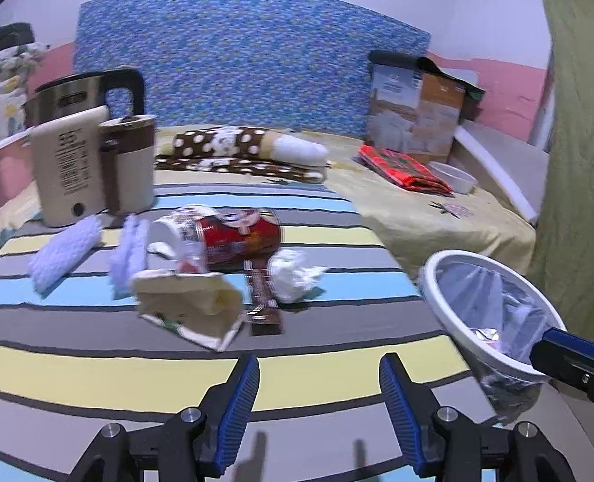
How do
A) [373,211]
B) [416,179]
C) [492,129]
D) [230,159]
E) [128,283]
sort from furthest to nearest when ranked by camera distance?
[492,129]
[416,179]
[230,159]
[373,211]
[128,283]

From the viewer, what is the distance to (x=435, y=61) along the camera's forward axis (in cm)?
140.4

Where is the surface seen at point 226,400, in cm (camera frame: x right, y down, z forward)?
(-2.4, 5.0, 7.9)

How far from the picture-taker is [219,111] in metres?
1.33

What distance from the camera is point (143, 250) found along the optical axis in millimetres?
274

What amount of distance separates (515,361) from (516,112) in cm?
135.4

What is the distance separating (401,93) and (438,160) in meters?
0.40

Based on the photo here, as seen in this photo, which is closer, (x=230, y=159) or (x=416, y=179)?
(x=230, y=159)

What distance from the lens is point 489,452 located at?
1.92 inches

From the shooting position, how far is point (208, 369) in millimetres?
183

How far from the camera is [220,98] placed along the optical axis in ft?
4.26

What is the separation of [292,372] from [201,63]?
4.854ft

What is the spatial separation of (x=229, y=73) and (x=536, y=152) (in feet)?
4.73

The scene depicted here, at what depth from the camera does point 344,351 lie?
0.706 feet

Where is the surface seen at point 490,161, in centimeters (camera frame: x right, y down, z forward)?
(89.2, -41.9, 109.5)

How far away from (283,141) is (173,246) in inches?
22.86

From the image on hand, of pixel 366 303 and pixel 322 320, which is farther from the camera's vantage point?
pixel 366 303

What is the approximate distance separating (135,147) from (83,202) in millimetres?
118

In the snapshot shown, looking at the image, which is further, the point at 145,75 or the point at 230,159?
the point at 145,75

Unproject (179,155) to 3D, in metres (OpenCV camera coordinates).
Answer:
(-0.342, -0.259, 0.761)

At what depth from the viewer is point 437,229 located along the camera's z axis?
27.94 inches

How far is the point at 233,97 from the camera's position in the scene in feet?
4.31

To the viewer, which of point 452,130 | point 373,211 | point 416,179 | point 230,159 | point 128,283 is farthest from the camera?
point 452,130
